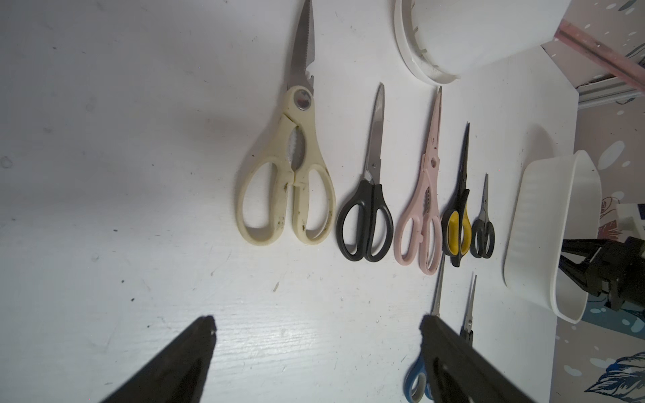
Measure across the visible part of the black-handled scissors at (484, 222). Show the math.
True span ≈ 10.8 cm
Edges: (481, 257), (488, 181)
Span in pixels = √((488 − 481)² + (257 − 181)²) = 76 px
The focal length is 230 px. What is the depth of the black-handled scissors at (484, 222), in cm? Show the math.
Depth = focal length × true span / span in pixels = 230 × 10.8 / 76 = 32.7 cm
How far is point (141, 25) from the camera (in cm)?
14.1
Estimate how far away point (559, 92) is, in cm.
47.5
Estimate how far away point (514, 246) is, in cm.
36.3
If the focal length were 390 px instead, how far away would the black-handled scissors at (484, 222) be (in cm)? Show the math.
Depth = focal length × true span / span in pixels = 390 × 10.8 / 76 = 55.4 cm
